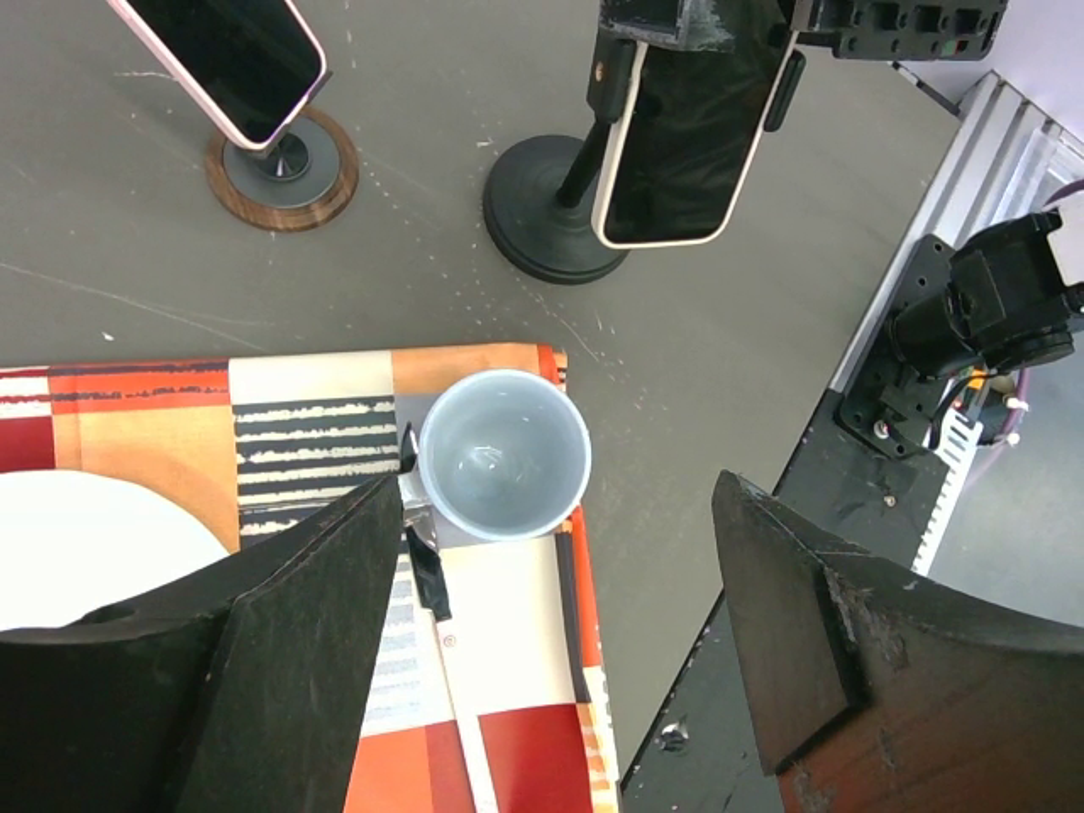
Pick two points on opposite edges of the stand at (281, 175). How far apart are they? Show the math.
Real size: about 9.2 cm
Opposite edges: (215, 193), (356, 156)
Apparent size = sqrt((356 - 215)^2 + (193 - 156)^2) = 146 px
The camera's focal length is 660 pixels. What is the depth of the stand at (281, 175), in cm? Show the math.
Depth = focal length * real size / apparent size = 660 * 9.2 / 146 = 41.6 cm
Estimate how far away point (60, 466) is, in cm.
35.5
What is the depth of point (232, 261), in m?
0.412
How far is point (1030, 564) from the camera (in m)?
0.500
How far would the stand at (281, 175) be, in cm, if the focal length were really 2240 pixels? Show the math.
Depth = focal length * real size / apparent size = 2240 * 9.2 / 146 = 141.2 cm
